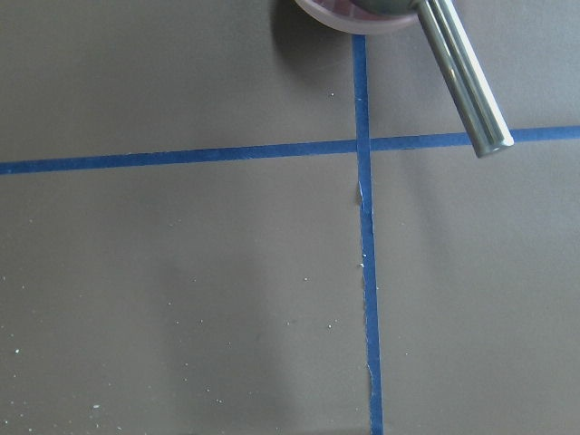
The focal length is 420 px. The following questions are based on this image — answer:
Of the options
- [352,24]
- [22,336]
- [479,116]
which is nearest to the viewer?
[479,116]

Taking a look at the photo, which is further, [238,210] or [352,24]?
[238,210]

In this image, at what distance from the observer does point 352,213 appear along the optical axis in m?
0.335

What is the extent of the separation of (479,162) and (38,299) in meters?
0.375

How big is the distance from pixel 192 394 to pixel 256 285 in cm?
10.5

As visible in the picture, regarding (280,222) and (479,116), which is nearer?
(479,116)

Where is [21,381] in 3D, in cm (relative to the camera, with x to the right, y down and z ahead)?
(-22.6, 13.9, 34.9)

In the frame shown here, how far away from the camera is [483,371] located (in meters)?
0.338

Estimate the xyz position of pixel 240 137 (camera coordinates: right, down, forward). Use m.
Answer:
(-0.040, -0.063, 0.334)

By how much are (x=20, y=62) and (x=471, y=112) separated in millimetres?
342

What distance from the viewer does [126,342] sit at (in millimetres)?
345

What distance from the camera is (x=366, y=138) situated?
1.088 feet

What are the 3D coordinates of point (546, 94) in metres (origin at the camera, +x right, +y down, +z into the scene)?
(0.199, -0.095, 0.326)

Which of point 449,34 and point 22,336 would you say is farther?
point 22,336

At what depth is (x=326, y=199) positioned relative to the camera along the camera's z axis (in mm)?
335

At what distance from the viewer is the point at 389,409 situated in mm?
341

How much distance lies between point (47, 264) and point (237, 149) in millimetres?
183

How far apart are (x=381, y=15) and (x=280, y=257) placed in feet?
0.615

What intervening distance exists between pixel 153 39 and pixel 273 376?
0.288 metres

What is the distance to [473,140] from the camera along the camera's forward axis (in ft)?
0.724

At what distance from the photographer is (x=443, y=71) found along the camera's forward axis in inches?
8.91

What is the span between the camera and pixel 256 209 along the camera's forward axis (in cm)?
33.7

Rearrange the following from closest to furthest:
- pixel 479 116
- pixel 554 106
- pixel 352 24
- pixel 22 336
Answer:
1. pixel 479 116
2. pixel 352 24
3. pixel 554 106
4. pixel 22 336
